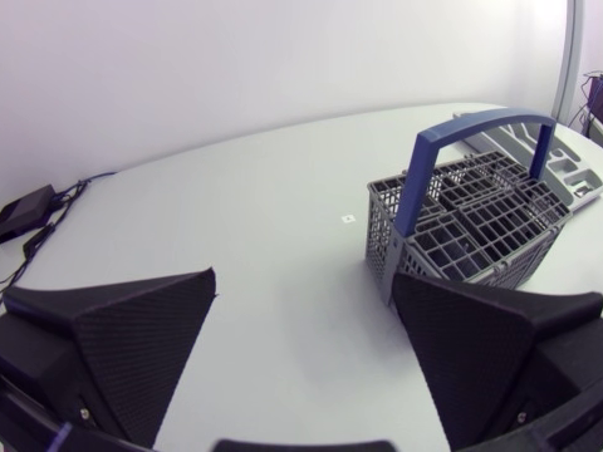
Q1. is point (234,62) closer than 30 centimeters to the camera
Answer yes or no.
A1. no

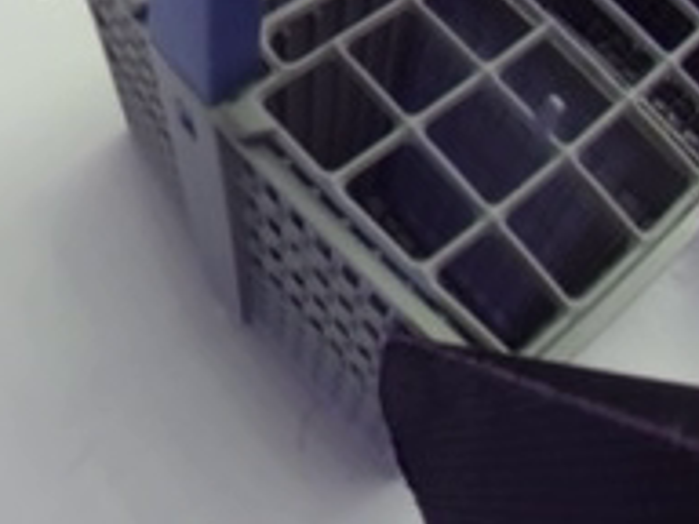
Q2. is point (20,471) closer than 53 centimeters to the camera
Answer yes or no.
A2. yes

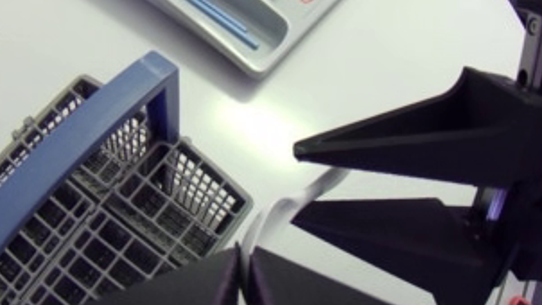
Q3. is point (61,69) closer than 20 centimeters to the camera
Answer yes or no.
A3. no

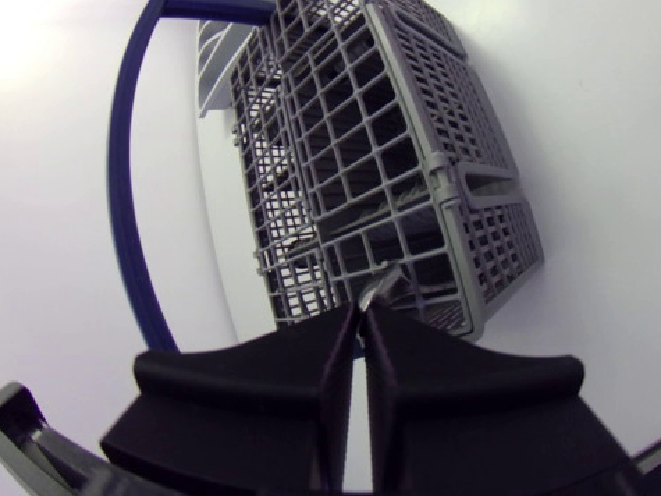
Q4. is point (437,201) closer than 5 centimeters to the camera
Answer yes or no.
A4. no

